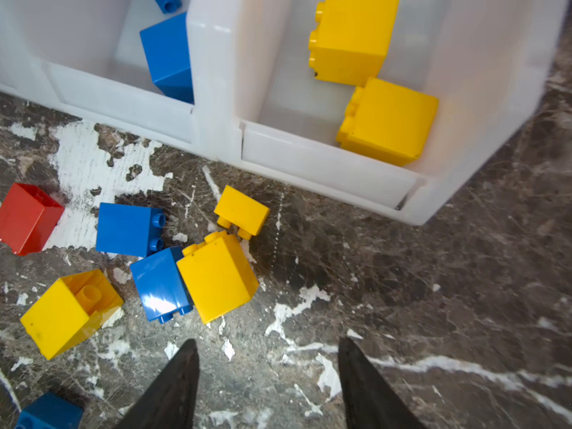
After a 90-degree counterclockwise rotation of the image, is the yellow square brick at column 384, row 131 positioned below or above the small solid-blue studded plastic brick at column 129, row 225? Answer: Above
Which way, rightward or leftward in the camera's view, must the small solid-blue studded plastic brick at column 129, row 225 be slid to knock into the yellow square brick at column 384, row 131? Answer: Rightward
